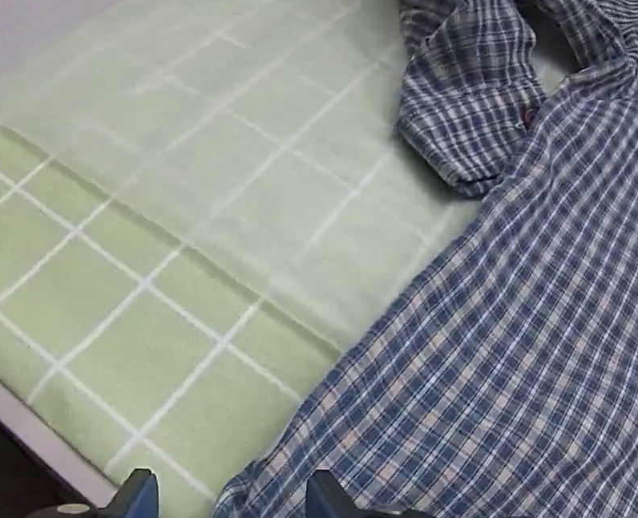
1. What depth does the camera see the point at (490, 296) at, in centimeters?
23.9 cm
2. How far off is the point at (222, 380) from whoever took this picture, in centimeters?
20.9 cm
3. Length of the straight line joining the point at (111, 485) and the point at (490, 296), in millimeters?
163 mm
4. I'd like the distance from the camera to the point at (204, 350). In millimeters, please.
214 mm
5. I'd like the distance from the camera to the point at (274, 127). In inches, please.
11.0 in
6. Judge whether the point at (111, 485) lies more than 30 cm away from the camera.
no
